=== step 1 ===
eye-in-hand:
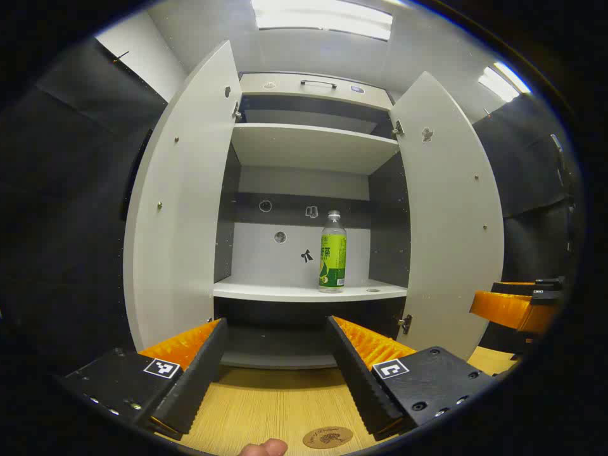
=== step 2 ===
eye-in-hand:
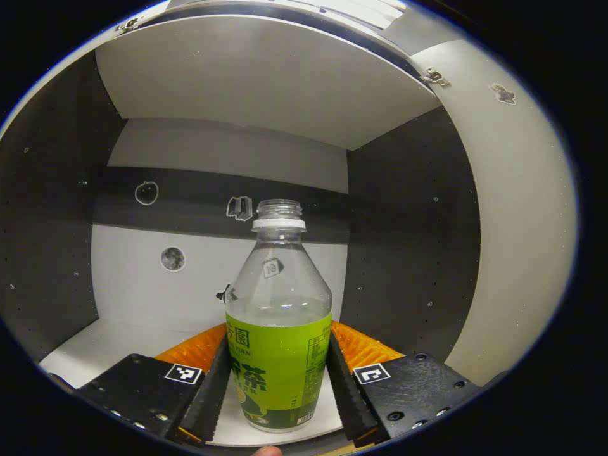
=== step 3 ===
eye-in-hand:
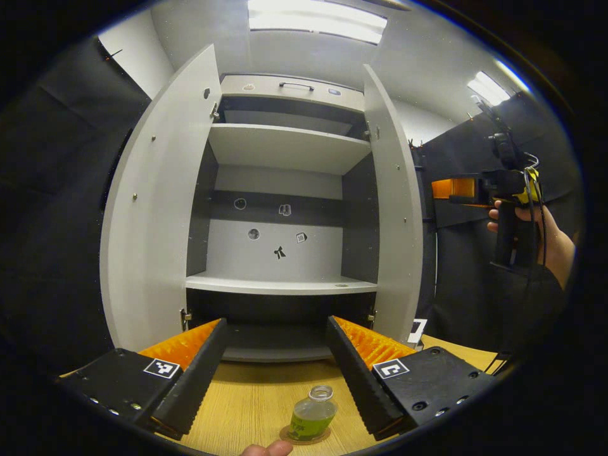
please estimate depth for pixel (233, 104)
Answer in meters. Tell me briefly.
Roughly 0.506 m.
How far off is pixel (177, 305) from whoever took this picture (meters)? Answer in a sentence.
I'd say 0.298 m.
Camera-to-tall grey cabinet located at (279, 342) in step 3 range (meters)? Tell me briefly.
Depth: 0.479 m.
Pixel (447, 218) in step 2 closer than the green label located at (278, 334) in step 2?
No.
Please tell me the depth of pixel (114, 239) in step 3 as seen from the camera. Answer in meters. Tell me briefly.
Around 0.135 m.
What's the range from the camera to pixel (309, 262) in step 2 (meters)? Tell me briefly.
Roughly 0.113 m from the viewpoint.
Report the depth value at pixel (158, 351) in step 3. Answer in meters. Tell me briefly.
Approximately 0.072 m.
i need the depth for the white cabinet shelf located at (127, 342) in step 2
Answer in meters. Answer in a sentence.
That's 0.192 m.
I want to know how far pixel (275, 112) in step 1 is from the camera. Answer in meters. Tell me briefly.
Maybe 0.551 m.
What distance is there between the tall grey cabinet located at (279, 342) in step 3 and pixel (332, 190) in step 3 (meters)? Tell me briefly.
Straight line: 0.603 m.
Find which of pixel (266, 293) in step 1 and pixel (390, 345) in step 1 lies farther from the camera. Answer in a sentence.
I'd go with pixel (266, 293) in step 1.
